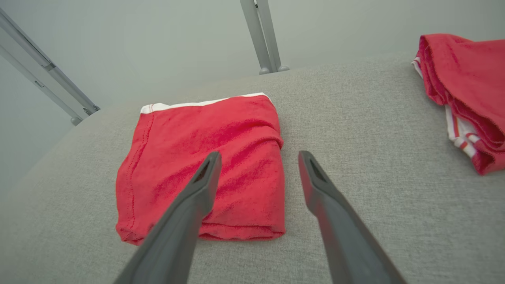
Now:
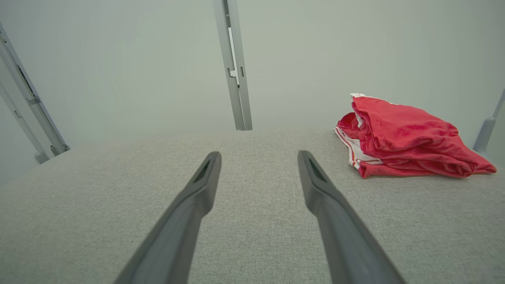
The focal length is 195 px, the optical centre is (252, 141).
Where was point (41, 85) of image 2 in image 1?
[47, 48]
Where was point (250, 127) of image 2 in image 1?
[277, 59]
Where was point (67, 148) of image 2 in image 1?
[97, 109]
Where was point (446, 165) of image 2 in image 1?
out of view
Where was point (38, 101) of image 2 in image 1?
[53, 66]
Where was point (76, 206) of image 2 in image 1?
[74, 205]
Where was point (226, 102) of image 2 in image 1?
[243, 31]
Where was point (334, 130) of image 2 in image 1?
[413, 64]
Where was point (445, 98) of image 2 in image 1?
out of view
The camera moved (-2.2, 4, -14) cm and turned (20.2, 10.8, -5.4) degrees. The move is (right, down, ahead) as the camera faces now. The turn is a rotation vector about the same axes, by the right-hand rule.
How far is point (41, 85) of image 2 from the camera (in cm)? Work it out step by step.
In image 1: (47, 48)
Lens distortion: too large to triangulate
Depth ≈ 90.7 cm
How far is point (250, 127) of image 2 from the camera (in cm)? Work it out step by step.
In image 1: (277, 59)
Lens distortion: small
Without the rotation = (277, 59) rotated by (-20.2, -10.8, 5.4) degrees = (243, 133)
Shift in x = 243 - 250 = -7 px, too small to triangulate
Depth ≈ 85.9 cm
